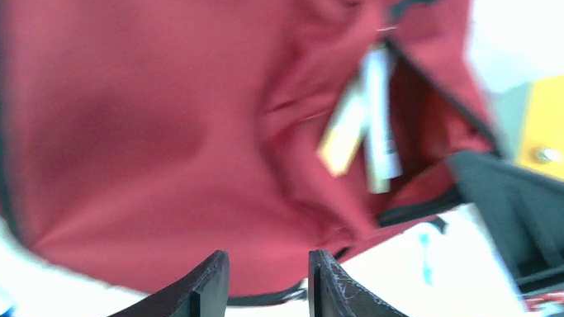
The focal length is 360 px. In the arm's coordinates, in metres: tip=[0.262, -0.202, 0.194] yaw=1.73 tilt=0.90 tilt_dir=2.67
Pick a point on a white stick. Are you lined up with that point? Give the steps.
White stick: at (381, 120)
Spot straight below the gripper: (173, 213)
Gap right in the picture ≈ 0.150 m
Gap up in the picture ≈ 0.067 m
Picture right, in the arm's axes = (cos(yaw), sin(yaw)) = (cos(1.73), sin(1.73)) = (-0.159, 0.987)
Picture up, in the arm's axes = (-sin(yaw), cos(yaw)) = (-0.987, -0.159)
Move = gap right * picture right + gap up * picture up = 0.150 * (-0.159, 0.987) + 0.067 * (-0.987, -0.159) = (-0.090, 0.137) m
Goal = tip + move = (0.262, -0.202) + (-0.090, 0.137) = (0.172, -0.065) m
Length of the move = sqrt((-0.090)^2 + 0.137^2) = 0.164 m
Lined up (within 0.02 m)? 0.164 >= 0.02, so no
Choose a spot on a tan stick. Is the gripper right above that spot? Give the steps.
Tan stick: at (341, 141)
Spot straight below the gripper: (173, 213)
Gap right in the picture ≈ 0.124 m
Gap up in the picture ≈ 0.050 m
Picture right, in the arm's axes = (cos(yaw), sin(yaw)) = (cos(1.73), sin(1.73)) = (-0.159, 0.987)
Picture up, in the arm's axes = (-sin(yaw), cos(yaw)) = (-0.987, -0.159)
Move = gap right * picture right + gap up * picture up = 0.124 * (-0.159, 0.987) + 0.050 * (-0.987, -0.159) = (-0.069, 0.114) m
Goal = tip + move = (0.262, -0.202) + (-0.069, 0.114) = (0.193, -0.088) m
Length of the move = sqrt((-0.069)^2 + 0.114^2) = 0.133 m
Lined up (within 0.02 m)? 0.133 >= 0.02, so no
